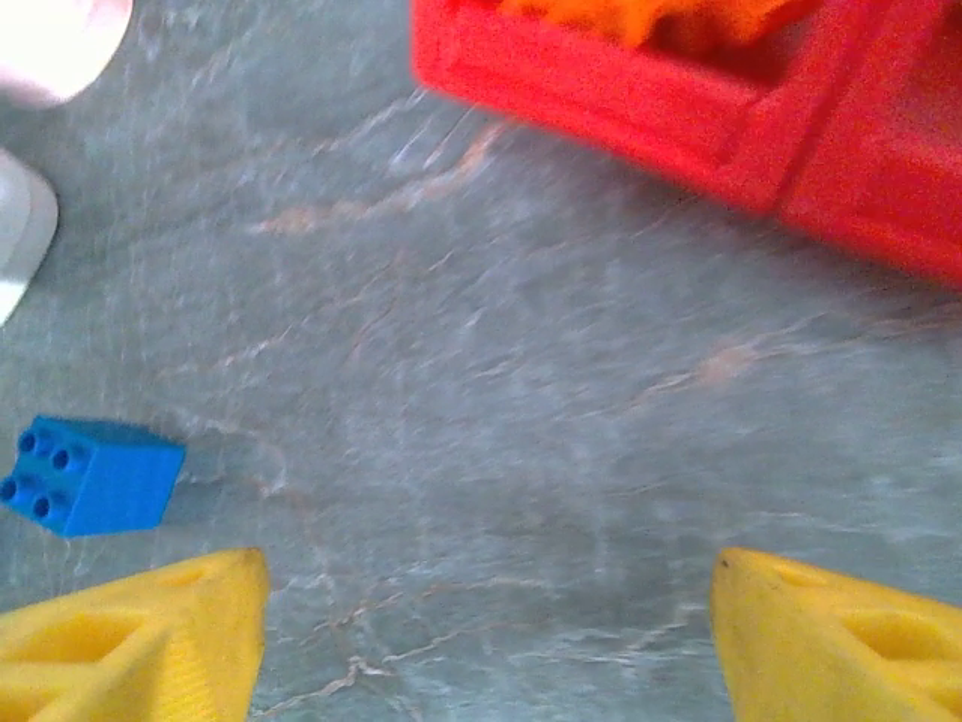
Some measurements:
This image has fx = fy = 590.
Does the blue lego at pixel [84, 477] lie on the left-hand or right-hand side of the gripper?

Left

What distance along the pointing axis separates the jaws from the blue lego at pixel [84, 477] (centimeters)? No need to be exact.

8 cm

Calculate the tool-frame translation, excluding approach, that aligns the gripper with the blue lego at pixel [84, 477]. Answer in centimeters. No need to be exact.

Left by 13 cm, then down by 4 cm

